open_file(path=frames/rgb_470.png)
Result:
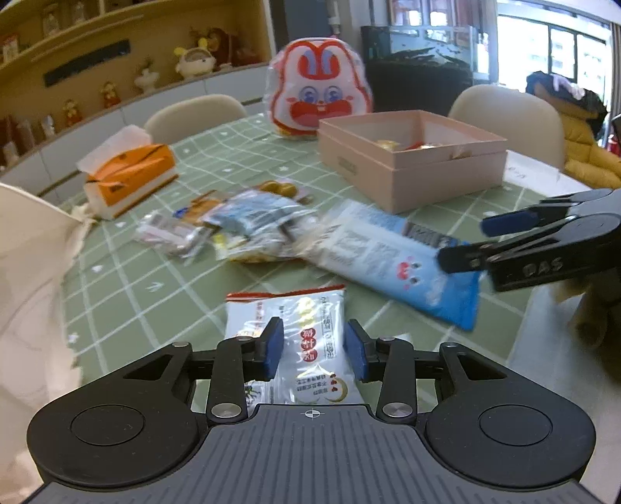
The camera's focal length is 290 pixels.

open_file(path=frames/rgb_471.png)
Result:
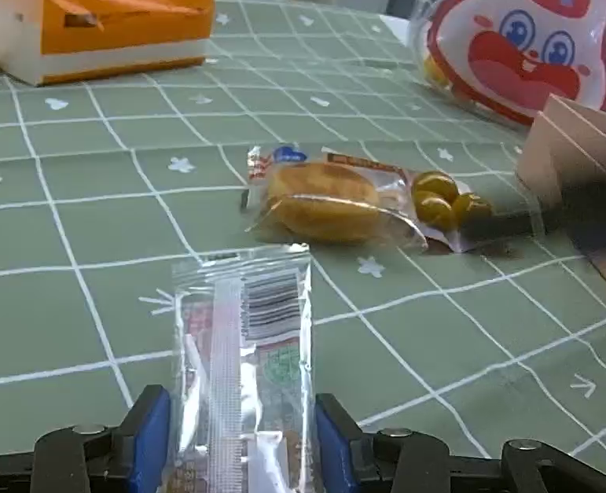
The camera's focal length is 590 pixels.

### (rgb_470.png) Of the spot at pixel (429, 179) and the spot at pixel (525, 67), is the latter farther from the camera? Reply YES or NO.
YES

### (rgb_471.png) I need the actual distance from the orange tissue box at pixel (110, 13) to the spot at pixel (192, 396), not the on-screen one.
12 in

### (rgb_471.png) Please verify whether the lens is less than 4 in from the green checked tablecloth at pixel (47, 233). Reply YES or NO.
NO

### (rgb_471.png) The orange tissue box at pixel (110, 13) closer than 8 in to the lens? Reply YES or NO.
NO

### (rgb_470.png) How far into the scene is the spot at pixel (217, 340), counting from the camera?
8 in

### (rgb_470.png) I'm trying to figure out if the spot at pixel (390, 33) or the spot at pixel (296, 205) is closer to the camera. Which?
the spot at pixel (296, 205)

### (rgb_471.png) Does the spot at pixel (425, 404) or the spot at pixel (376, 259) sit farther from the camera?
the spot at pixel (376, 259)

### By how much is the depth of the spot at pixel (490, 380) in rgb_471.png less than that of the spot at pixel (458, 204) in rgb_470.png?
3 in

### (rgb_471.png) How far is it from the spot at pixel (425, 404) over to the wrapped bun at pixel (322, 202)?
4 in

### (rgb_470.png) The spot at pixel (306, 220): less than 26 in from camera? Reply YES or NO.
YES

